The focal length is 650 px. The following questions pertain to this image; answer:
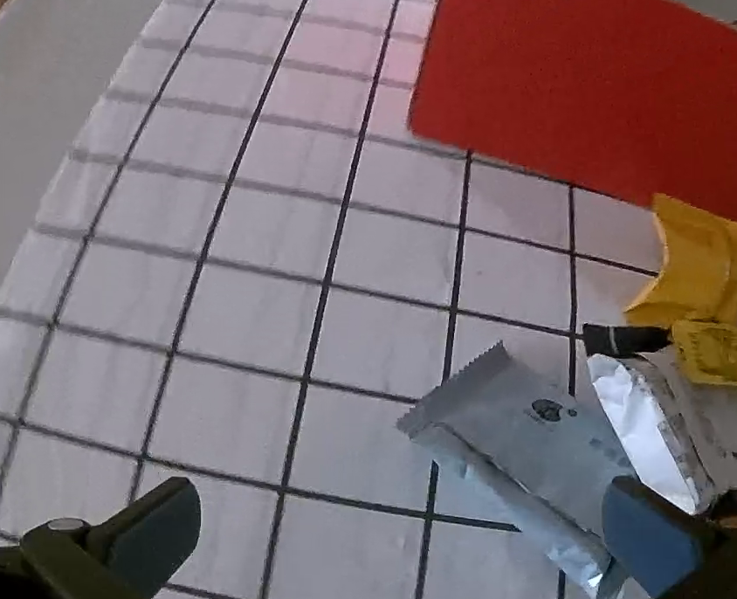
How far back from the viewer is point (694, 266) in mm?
227

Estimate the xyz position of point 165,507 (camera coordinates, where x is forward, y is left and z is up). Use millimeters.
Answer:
(112, 38, -38)

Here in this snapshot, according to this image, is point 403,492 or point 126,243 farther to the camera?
point 126,243

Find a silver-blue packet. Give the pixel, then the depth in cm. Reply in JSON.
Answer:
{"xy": [515, 444], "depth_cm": 19.3}

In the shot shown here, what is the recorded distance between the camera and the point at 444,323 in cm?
23.5

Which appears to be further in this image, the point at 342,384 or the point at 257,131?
the point at 257,131

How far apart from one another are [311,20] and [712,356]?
0.245 metres

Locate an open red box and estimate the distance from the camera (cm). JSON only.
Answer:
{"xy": [671, 113], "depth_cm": 22.1}

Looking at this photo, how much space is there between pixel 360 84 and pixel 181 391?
0.163m

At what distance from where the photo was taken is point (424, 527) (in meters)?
0.198

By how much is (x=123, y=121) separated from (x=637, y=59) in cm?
21.0

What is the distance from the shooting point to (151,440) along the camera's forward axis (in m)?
0.201

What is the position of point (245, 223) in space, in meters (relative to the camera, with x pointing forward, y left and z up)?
(0.246, 0.047, 0.029)

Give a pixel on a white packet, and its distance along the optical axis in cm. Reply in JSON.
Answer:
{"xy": [650, 428], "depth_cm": 18.4}

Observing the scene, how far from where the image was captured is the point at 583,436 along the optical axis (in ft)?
0.637

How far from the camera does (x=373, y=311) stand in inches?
9.22

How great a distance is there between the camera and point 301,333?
227mm

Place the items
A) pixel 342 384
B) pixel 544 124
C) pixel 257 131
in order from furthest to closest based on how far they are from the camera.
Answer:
pixel 257 131
pixel 544 124
pixel 342 384

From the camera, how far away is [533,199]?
26.9cm

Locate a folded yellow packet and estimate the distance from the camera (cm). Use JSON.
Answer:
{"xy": [702, 262], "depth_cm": 22.7}

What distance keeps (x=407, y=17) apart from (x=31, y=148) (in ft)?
0.647
